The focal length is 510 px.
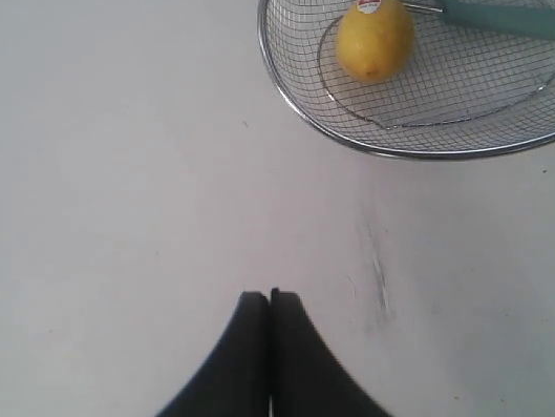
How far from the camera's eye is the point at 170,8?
436 millimetres

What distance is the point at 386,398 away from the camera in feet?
1.221

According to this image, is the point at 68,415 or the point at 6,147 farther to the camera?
the point at 6,147

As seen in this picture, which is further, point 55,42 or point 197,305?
point 55,42

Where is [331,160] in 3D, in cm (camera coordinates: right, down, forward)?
(4.3, -3.9, 41.3)

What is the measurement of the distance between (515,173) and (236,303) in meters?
0.244

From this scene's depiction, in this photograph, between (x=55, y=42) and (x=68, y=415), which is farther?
(x=55, y=42)

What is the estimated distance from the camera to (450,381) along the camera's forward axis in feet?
1.242

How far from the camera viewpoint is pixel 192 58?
16.78 inches

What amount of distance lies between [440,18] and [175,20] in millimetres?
222

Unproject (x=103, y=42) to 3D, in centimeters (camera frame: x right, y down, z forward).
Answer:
(-14.5, -13.8, 42.4)

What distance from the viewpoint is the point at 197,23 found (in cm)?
43.4

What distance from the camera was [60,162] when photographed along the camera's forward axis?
39.7 cm

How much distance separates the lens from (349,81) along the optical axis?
1.382 feet

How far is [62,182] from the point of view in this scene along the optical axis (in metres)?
0.393

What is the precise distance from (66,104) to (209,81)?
0.115m

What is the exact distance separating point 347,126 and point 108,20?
0.722 ft

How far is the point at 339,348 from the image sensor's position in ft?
1.241

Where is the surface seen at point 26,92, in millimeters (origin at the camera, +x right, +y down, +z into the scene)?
(-201, -93, 409)

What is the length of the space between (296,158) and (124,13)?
0.193 metres

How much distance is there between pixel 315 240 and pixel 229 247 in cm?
6.6
